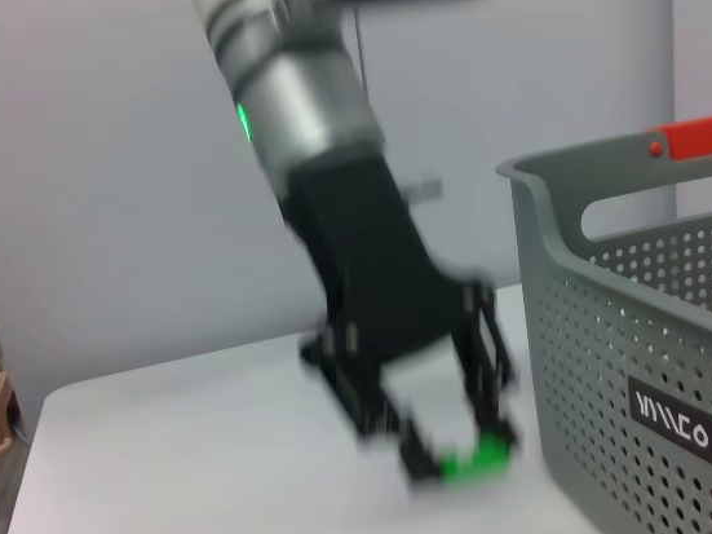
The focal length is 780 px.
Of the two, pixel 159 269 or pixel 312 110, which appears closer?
pixel 312 110

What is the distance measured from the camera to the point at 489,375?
39.2 centimetres

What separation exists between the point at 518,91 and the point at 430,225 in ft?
0.546

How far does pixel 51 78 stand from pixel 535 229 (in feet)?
1.677

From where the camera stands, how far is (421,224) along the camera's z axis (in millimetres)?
845

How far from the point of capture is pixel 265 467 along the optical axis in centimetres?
56.2

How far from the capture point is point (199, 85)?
29.74 inches

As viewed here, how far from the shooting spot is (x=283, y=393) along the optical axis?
0.671 meters

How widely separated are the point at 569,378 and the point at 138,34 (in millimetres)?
519

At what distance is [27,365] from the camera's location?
795 millimetres

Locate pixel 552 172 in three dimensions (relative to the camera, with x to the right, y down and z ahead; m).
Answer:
(0.121, -0.058, 0.488)

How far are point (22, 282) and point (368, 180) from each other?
53.0 centimetres

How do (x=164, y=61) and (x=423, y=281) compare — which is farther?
(x=164, y=61)

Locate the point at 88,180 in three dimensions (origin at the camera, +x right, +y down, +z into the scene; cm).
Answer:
(-25.9, -8.4, 75.9)

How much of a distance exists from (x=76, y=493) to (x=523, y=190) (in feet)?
1.250

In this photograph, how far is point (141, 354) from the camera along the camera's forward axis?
2.677 ft

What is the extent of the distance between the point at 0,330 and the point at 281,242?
29.2cm

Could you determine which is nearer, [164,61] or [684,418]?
[684,418]

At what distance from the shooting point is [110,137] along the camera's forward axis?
2.468ft

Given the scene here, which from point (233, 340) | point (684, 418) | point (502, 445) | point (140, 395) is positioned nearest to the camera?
point (684, 418)

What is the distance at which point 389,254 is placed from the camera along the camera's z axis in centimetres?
36.3

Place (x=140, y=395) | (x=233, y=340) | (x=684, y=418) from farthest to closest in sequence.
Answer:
(x=233, y=340) > (x=140, y=395) > (x=684, y=418)

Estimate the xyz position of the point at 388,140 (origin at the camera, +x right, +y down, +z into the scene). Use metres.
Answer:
(0.033, -0.131, 0.810)
